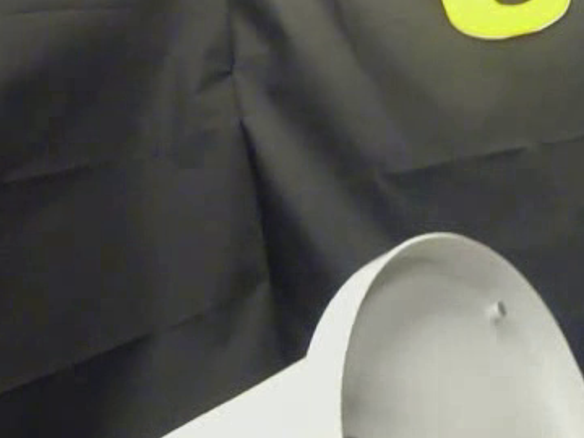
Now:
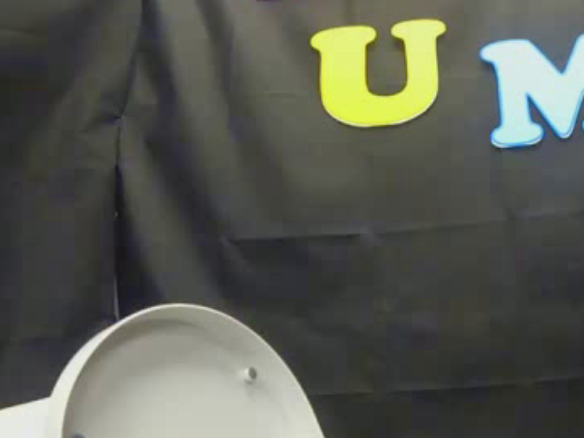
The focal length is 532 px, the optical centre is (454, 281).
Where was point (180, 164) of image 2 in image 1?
[314, 107]
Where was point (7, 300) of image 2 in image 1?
[153, 280]
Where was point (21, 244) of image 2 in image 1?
[157, 218]
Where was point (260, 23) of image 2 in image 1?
out of view
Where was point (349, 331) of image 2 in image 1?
[534, 255]
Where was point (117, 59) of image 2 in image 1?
[211, 16]
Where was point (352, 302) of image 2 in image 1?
[533, 223]
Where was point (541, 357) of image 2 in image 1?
out of view
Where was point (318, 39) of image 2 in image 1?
out of view
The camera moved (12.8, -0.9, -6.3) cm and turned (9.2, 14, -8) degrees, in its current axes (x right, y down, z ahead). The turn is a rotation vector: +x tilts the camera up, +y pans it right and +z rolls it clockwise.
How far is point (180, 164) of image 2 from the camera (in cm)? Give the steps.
In image 1: (314, 107)
Lens distortion: too large to triangulate
Depth ≈ 113.5 cm
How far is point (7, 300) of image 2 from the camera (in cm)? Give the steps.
In image 1: (153, 280)
Lens distortion: too large to triangulate
Depth ≈ 78.9 cm
